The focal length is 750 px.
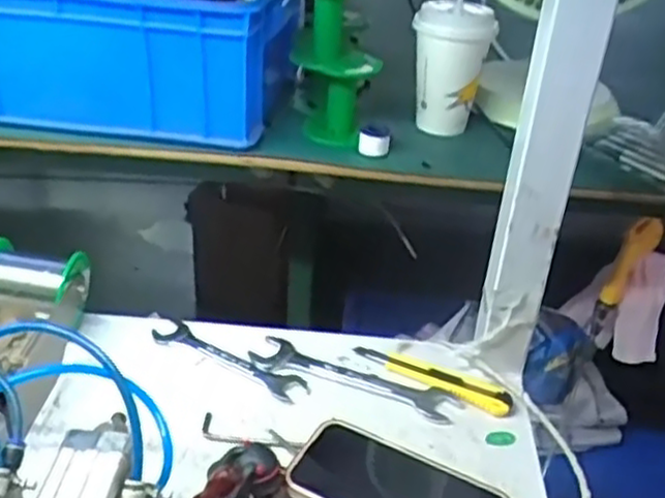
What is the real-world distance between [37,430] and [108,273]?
1255mm

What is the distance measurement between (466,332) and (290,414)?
0.456m

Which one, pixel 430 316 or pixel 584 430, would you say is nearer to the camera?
pixel 584 430

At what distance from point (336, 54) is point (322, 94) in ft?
0.228

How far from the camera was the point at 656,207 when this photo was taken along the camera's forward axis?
2.176 feet

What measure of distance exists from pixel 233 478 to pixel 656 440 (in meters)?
0.778

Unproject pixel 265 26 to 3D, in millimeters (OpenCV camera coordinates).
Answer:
(-60, -200, 673)

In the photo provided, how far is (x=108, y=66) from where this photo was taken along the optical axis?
64.2cm

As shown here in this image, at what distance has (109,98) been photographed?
0.655m

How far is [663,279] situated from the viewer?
863 millimetres

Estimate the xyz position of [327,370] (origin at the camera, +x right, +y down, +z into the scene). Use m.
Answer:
(-0.004, 0.103, 0.638)

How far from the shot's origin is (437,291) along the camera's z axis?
1124mm

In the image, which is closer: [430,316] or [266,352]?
[266,352]

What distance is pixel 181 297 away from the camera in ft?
5.686

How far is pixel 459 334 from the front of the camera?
99.7 cm

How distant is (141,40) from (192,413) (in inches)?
12.19

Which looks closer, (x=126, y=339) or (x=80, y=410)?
(x=80, y=410)

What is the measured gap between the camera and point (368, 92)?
86.2 centimetres

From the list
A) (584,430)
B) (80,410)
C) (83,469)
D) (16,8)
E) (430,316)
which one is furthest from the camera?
(430,316)

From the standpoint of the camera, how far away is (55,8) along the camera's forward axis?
630 millimetres

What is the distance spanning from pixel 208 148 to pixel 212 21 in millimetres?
108

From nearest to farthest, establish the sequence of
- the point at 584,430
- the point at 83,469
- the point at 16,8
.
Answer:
the point at 83,469 → the point at 16,8 → the point at 584,430

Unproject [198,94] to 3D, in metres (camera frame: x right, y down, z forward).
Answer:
(-0.114, -0.131, 0.637)
